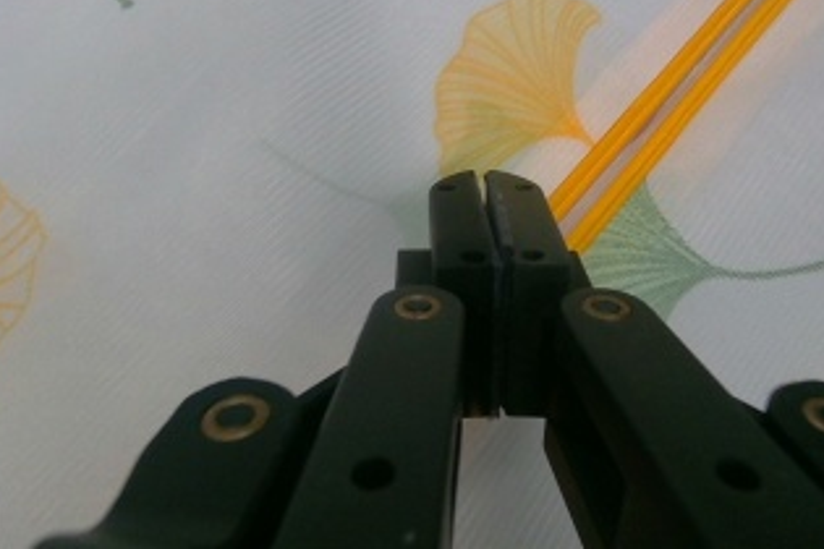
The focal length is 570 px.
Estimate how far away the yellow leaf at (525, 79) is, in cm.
12.6
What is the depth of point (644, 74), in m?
0.126
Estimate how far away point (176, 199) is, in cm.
11.3
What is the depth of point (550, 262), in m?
0.077
